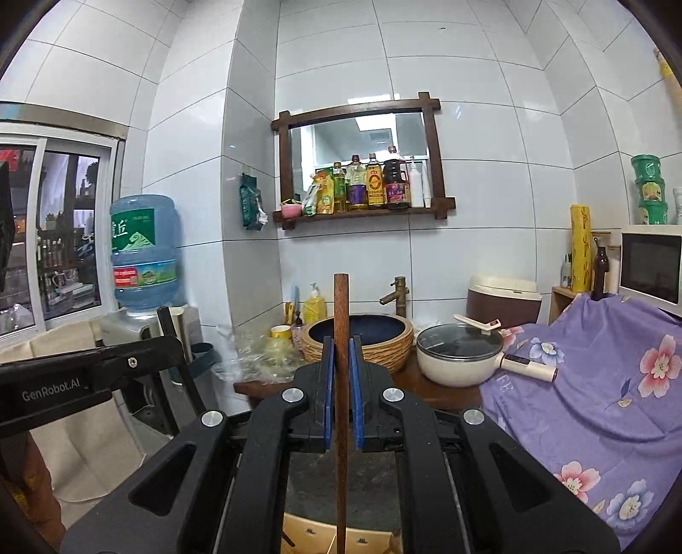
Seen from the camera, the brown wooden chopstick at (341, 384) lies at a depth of 12.0 cm.
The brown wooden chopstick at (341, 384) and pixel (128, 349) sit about 10.6 cm from each other.
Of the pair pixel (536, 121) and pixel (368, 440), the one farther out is pixel (536, 121).
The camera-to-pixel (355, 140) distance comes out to 106.3 cm.
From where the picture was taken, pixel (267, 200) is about 109.0 cm away.
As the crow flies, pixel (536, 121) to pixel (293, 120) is 118.9 cm.
